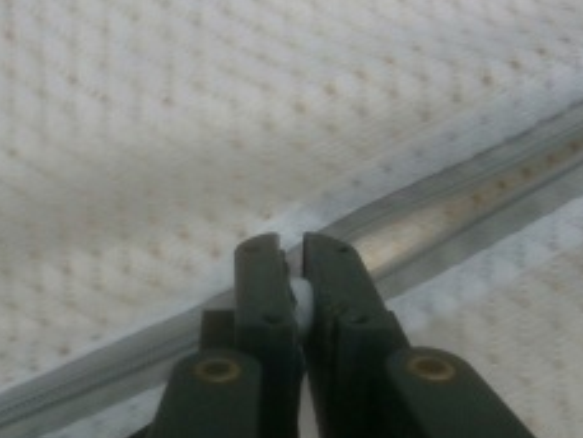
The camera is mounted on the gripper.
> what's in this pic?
A dark two-fingered gripper is at a partly open grey zipper that runs diagonally across pale fabric with a pattern of small dots.
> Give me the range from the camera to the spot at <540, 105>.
Close to 136 mm.
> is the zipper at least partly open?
Yes, there's an open gap in it on the right side.
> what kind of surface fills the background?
It's an off-white fabric with rows of small tan dots.
